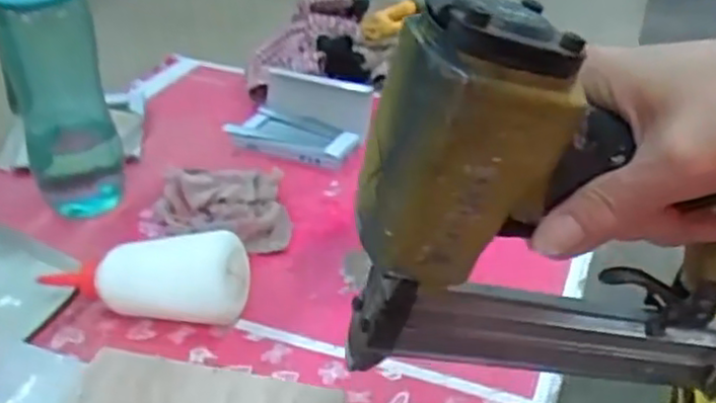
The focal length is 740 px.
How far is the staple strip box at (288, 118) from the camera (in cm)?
76.6
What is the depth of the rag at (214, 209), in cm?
64.0
